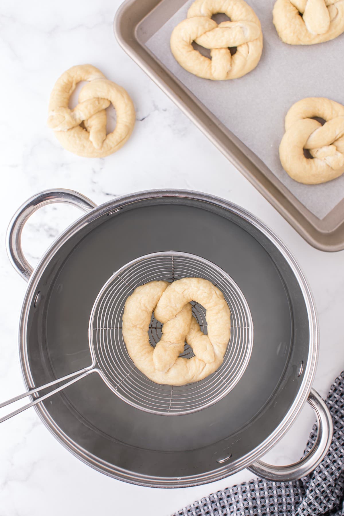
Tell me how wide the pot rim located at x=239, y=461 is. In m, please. It measures about 0.272 meters.
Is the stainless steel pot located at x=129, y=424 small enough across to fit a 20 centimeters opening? nope
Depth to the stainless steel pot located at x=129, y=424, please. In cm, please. The stainless steel pot located at x=129, y=424 sits about 48.1 centimeters away.
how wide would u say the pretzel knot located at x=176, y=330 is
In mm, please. 111 millimeters
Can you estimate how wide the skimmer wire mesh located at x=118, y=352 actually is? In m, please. The skimmer wire mesh located at x=118, y=352: about 0.178 meters.
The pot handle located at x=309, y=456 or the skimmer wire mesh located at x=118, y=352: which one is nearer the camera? The pot handle is the nearer one.
